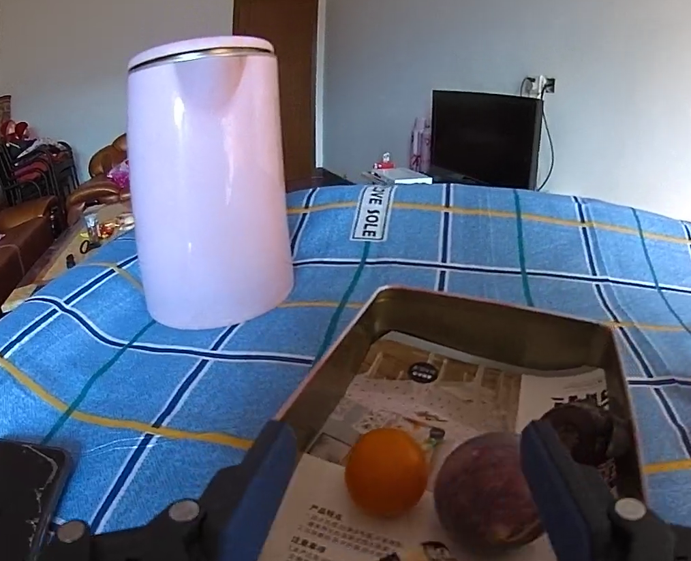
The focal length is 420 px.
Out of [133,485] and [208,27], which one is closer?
[133,485]

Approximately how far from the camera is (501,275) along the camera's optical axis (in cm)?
37.3

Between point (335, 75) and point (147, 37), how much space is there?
6.363 ft

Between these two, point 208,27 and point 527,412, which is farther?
point 208,27

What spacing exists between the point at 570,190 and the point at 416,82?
1436 millimetres

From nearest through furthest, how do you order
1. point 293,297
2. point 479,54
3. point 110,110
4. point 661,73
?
point 293,297 < point 661,73 < point 479,54 < point 110,110

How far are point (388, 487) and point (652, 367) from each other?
0.735 ft

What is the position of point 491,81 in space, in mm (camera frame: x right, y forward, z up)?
(698, 1849, 1030)

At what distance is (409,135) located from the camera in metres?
2.696

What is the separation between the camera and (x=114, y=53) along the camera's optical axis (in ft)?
10.197

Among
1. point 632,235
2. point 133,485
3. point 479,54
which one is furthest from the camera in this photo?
point 479,54

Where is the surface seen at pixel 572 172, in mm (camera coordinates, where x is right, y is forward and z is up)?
(914, 1493, 469)

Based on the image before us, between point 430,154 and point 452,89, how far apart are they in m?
0.429

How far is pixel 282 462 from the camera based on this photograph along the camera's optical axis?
0.101m

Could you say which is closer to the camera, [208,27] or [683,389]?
[683,389]

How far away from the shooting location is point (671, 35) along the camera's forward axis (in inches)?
35.43

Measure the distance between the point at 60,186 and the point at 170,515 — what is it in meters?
3.952

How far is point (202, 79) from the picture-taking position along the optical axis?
24.4cm

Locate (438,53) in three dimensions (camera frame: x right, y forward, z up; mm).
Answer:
(509, 2214, 1391)

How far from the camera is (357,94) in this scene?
3381mm

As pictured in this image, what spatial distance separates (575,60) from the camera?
133.8cm

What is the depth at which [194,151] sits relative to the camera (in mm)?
266

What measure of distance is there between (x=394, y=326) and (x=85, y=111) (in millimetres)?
4243
